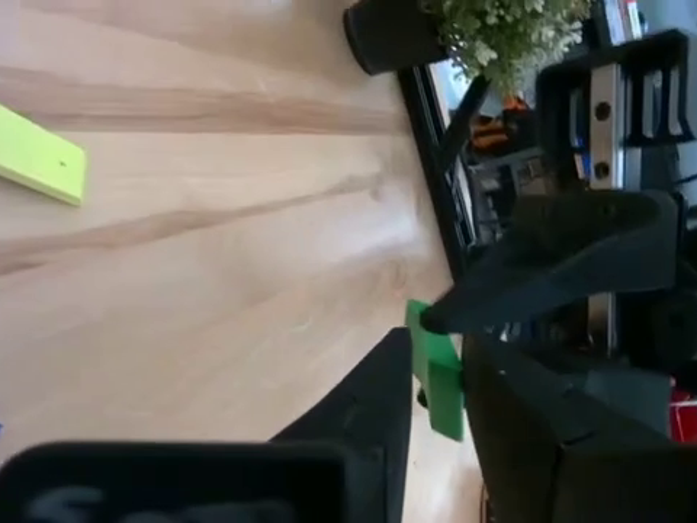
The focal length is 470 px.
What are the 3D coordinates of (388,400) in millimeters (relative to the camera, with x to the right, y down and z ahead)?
(6, 20, 69)

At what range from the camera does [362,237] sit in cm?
37.9

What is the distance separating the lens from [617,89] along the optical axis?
15.1cm

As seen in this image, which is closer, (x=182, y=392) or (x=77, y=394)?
(x=77, y=394)

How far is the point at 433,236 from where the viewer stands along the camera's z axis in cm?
53.4

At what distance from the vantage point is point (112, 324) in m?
0.187

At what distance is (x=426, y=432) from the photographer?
0.409m

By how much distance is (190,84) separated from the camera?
25.0cm

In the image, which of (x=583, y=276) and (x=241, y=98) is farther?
(x=241, y=98)

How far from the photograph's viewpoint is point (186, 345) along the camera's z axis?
21.4 cm

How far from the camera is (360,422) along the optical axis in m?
0.063

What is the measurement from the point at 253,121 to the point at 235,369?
14.7cm

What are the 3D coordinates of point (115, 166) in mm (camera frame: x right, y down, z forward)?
(-96, -39, 203)

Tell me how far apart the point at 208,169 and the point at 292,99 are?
0.368ft

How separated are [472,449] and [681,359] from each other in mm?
389

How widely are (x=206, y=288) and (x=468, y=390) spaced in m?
0.164

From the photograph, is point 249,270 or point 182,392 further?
point 249,270

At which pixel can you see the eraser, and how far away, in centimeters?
(433,381), 11.3 centimeters
